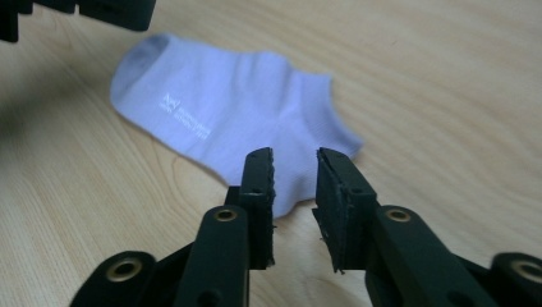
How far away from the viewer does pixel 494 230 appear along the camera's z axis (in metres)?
0.12

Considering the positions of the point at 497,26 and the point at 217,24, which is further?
the point at 217,24

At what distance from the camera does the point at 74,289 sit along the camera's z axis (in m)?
0.14

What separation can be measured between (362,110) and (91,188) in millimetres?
166

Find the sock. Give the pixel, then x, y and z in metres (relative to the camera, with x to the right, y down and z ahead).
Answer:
(224, 115), at (-0.028, -0.023, 0.169)

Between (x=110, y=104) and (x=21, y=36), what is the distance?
160 millimetres

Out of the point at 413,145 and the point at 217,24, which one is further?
the point at 217,24

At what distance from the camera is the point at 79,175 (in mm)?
170

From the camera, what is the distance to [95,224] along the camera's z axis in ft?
0.50

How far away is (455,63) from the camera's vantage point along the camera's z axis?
16.9 cm

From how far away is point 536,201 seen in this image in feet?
0.41

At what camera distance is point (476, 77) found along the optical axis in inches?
6.35

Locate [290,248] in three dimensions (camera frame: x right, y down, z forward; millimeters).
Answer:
(9, 45, 130)

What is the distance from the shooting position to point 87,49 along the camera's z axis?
0.24 metres

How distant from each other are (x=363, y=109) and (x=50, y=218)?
0.19 meters

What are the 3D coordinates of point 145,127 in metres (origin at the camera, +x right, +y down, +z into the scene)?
(-0.079, -0.016, 0.175)

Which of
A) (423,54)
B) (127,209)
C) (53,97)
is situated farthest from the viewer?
(53,97)

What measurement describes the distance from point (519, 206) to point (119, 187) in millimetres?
203
